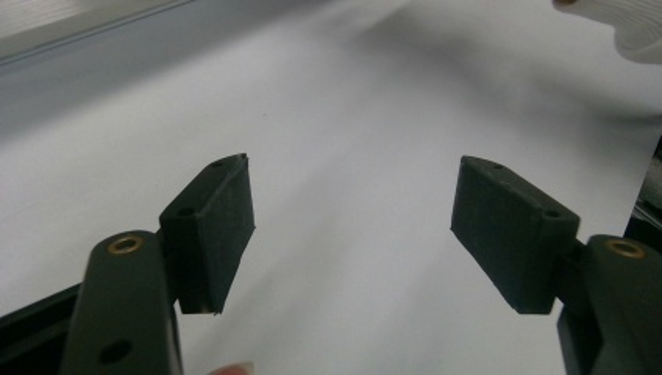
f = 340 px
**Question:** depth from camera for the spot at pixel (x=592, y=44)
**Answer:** 32.8 cm

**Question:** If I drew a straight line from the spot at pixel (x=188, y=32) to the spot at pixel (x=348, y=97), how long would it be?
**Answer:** 10.9 cm

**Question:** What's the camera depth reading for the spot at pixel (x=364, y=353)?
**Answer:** 14.5 cm

